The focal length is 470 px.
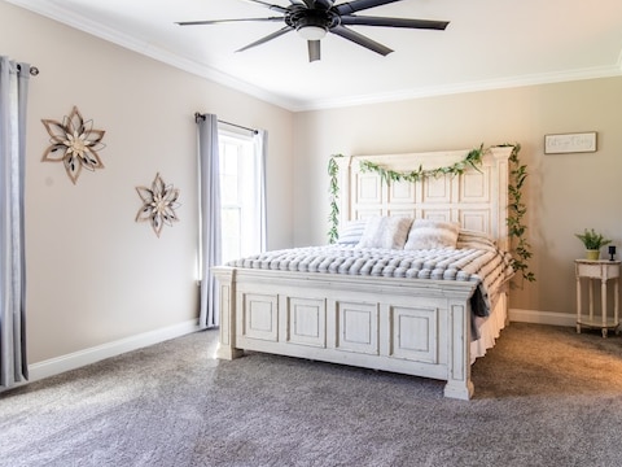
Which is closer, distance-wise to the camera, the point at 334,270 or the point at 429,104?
the point at 334,270

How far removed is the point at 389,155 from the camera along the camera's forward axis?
214 inches

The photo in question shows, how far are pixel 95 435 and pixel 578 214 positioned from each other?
14.9 feet

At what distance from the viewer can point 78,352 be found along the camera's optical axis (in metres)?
3.56

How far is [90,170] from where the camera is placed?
3633mm

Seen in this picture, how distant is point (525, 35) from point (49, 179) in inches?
149

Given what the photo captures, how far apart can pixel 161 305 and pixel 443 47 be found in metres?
3.36

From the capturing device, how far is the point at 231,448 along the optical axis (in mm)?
2290

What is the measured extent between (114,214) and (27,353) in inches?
46.0

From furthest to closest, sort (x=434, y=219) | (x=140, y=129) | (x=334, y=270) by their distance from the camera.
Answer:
(x=434, y=219)
(x=140, y=129)
(x=334, y=270)

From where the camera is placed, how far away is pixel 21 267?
10.1 ft

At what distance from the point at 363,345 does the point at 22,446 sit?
1.98 meters

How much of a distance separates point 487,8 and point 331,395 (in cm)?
282

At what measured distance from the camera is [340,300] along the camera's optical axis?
329 centimetres

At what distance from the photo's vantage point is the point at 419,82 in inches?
198

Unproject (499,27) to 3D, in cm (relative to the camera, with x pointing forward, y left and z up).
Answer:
(352, -146, 159)

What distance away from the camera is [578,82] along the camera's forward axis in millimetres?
4562

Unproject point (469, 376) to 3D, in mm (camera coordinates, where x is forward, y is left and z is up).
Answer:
(2866, -983, -883)

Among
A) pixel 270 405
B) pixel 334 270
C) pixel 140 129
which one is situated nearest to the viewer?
pixel 270 405

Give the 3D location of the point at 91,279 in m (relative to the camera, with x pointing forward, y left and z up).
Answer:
(3.66, 1.67, -0.35)

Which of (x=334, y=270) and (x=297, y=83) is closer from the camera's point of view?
(x=334, y=270)

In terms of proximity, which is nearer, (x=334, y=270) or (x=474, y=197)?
(x=334, y=270)

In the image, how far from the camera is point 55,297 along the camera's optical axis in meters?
3.41
